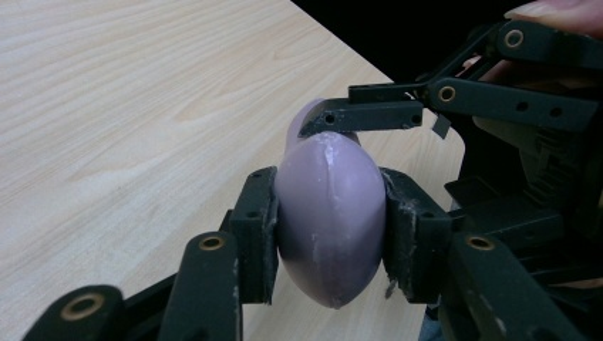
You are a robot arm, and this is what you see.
The depth of point column 347, row 60 is 42.2 cm.
The distance separating point column 124, row 17 and point column 347, row 60 is roughly 26.6 cm.
The 3D distance between point column 310, row 58 and point column 161, row 252 comes to 28.9 cm.
Measured from the camera, point column 310, row 58 is 38.6 cm away.
